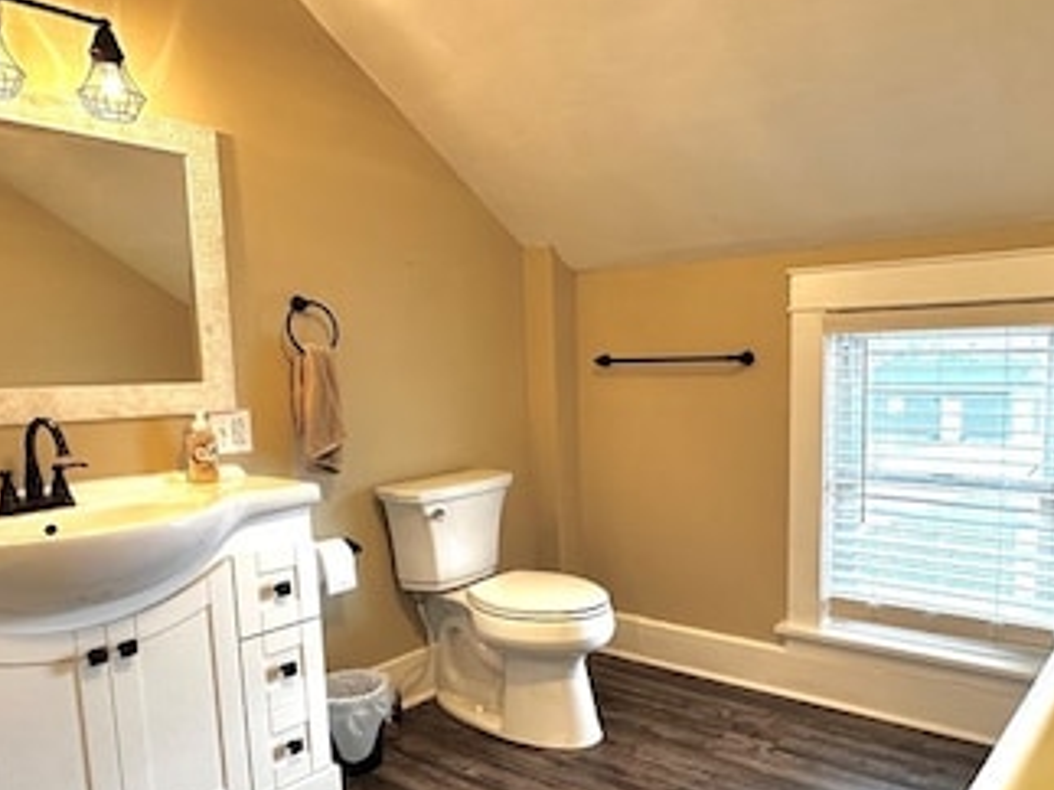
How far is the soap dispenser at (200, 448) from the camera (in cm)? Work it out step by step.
Edge pixels: (201, 412), (203, 484)
Real span ≈ 19.2 cm
Span in pixels = √((203 - 201)² + (484 - 412)²) = 72 px
Focal length ≈ 830 px
Distance = focal length × real span / span in pixels = 830 × 19.2 / 72 = 221.3 cm
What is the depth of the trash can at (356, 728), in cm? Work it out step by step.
Edge pixels: (358, 668), (363, 773)
Real span ≈ 31.3 cm
Span in pixels = √((363 - 358)² + (773 - 668)²) = 105 px
Distance = focal length × real span / span in pixels = 830 × 31.3 / 105 = 247.4 cm
